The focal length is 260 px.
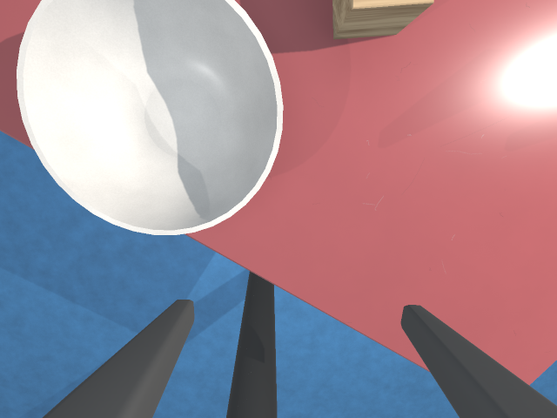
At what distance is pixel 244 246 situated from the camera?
0.661 feet

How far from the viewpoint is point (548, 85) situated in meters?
0.18

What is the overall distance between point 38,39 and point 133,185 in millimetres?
81

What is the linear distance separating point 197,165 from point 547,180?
26.1 cm

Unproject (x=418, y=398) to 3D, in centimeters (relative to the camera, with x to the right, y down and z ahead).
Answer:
(61.4, 83.2, 113.7)

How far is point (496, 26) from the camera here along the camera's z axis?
0.17 m

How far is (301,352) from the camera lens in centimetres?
105.6

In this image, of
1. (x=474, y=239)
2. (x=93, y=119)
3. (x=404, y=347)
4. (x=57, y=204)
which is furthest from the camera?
(x=57, y=204)

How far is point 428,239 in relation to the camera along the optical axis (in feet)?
0.67

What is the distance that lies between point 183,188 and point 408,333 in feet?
0.49

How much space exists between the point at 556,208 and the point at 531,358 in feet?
0.47

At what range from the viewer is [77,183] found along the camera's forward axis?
0.14 m

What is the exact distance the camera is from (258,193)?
191 millimetres

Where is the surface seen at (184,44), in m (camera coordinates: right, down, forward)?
(-0.056, -0.098, 0.155)

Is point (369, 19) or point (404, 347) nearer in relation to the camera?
point (369, 19)

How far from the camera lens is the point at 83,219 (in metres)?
0.89

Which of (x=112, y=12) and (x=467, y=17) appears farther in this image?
(x=467, y=17)
